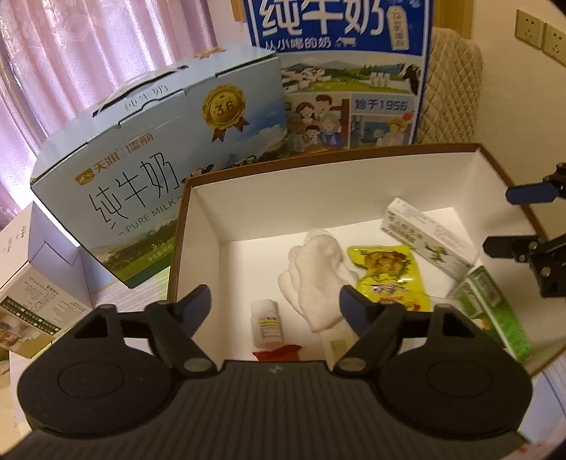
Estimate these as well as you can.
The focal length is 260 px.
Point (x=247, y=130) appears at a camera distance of 27.1 centimeters.
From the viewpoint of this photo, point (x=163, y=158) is 23.3 centimeters away.
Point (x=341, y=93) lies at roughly 31.2 centimeters from the camera.
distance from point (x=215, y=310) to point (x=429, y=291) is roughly 24.4 centimeters
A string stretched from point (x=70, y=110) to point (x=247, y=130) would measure 108.1 centimeters.
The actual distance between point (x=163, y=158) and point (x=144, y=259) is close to 13.8 centimeters.
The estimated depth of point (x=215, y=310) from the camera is 26.8 centimeters.
